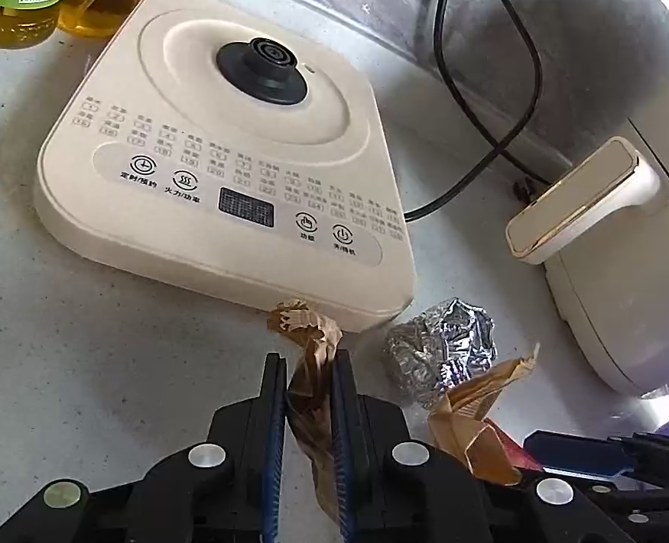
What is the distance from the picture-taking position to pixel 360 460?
0.079 meters

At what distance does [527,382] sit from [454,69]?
25.2cm

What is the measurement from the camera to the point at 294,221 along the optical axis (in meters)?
0.196

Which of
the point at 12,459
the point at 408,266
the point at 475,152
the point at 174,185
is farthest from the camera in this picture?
the point at 475,152

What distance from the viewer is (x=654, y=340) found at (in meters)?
0.276

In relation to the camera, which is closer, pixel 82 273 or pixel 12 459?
pixel 12 459

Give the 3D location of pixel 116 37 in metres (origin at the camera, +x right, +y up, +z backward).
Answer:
(-0.111, 0.120, -0.202)

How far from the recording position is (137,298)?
0.166m

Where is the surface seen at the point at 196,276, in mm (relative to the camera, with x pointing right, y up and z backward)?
(-49, -2, -161)

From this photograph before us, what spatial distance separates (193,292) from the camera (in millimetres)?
181

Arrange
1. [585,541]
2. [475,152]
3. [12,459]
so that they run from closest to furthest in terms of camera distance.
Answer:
[585,541] → [12,459] → [475,152]

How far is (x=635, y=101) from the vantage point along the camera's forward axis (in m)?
0.379

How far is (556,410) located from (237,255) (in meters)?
0.229

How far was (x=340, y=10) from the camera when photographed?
12.33 inches

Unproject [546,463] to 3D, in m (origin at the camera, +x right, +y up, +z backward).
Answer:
(0.109, -0.098, -0.208)

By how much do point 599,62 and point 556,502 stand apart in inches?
16.29

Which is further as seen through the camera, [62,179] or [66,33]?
[66,33]

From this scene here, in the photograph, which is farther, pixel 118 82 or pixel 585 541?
pixel 118 82

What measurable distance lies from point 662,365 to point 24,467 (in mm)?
379

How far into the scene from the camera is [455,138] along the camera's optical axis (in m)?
0.389

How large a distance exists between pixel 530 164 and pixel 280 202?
32.3 centimetres

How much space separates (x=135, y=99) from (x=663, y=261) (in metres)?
0.330

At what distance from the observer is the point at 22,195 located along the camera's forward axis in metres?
0.159
